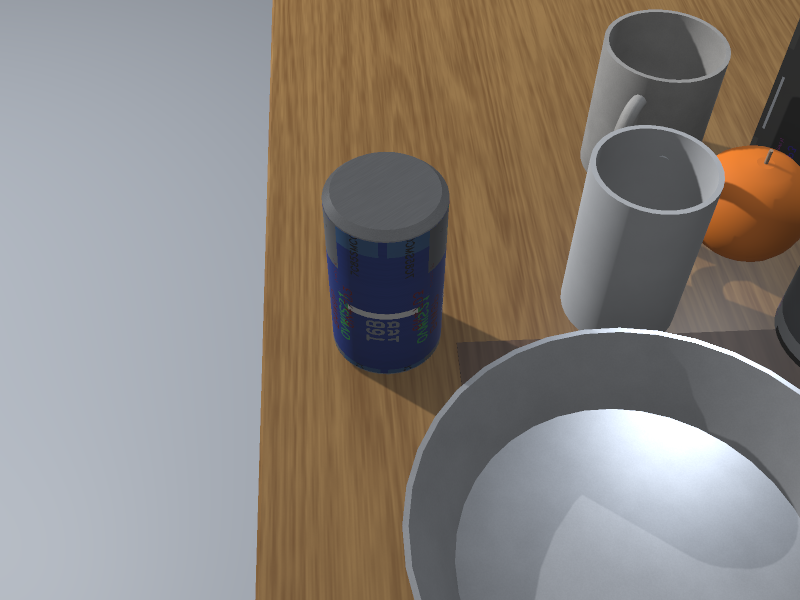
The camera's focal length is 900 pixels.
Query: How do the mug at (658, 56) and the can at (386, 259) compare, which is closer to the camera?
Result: The can sits closer.
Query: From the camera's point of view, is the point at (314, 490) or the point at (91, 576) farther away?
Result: That would be the point at (91, 576).
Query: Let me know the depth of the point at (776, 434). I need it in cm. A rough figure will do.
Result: About 48 cm from the camera.
